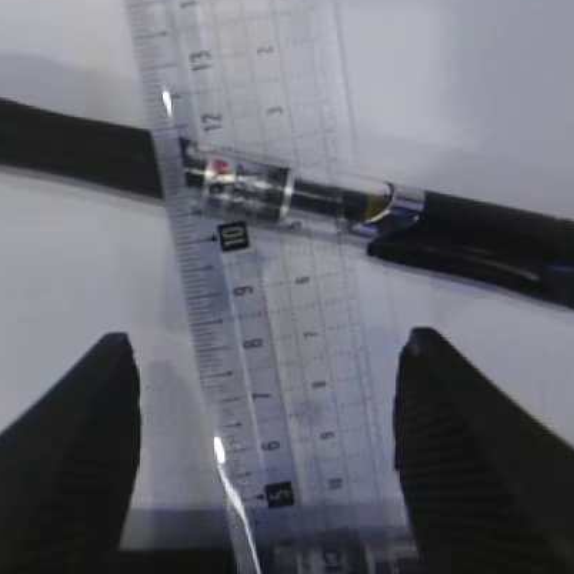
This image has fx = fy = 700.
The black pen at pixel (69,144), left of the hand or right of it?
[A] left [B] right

[A] left

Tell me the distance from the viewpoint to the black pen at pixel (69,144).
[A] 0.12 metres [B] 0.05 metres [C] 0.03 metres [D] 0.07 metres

[A] 0.12 metres

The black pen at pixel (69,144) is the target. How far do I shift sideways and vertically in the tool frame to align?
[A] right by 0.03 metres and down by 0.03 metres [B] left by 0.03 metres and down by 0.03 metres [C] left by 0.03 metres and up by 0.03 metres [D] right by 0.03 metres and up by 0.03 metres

[C] left by 0.03 metres and up by 0.03 metres

